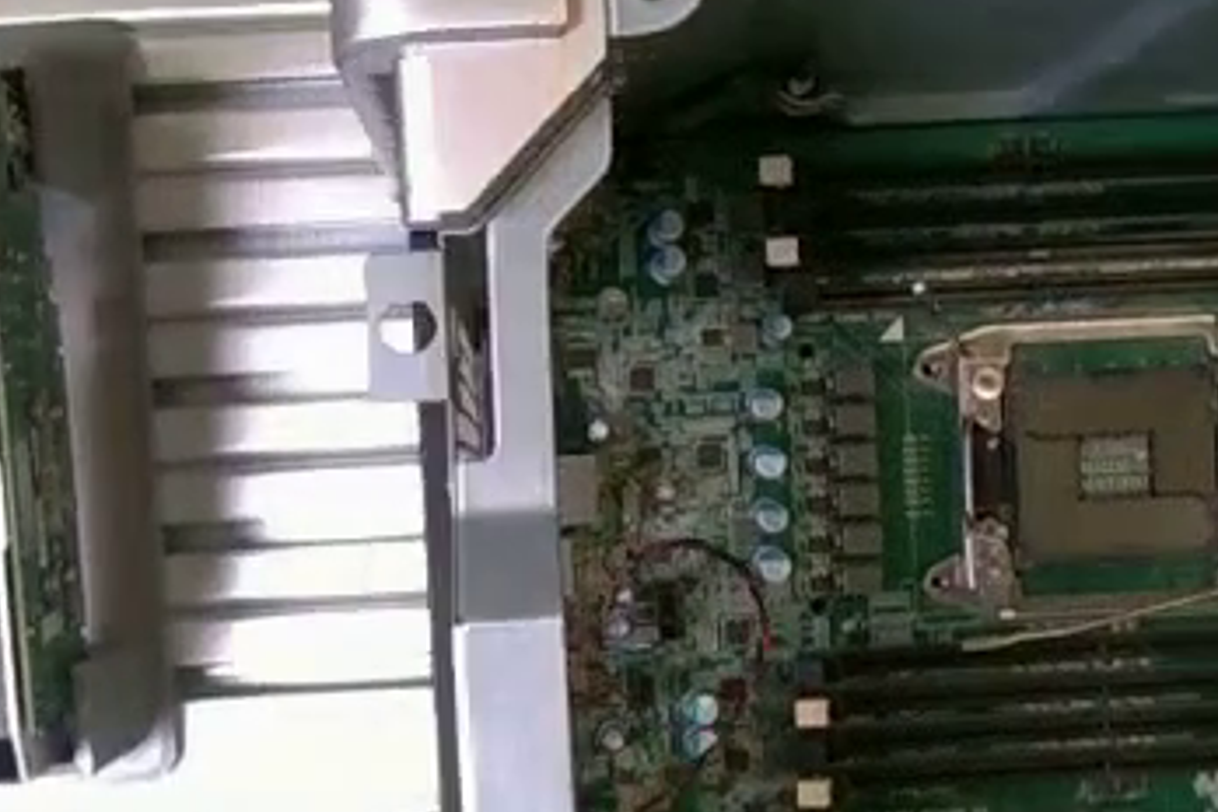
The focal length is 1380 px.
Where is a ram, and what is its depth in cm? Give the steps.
Position in the image: (26, 407)
Opposite edges: (1, 70), (58, 757)
Size in pixels = √((58 - 1)² + (757 - 70)²) = 689 px
True size ≈ 15.9 cm
Distance from the camera = focal length · true size / size in pixels = 1380 · 15.9 / 689 = 31.8 cm
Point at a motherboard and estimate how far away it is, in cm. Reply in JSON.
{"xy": [715, 369], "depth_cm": 35.9}
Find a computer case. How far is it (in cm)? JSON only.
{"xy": [505, 54], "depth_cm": 21.1}
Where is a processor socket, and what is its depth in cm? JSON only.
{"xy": [1125, 456], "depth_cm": 35.8}
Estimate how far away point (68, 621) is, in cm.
33.8
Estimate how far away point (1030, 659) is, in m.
0.36
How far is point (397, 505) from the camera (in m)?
0.38
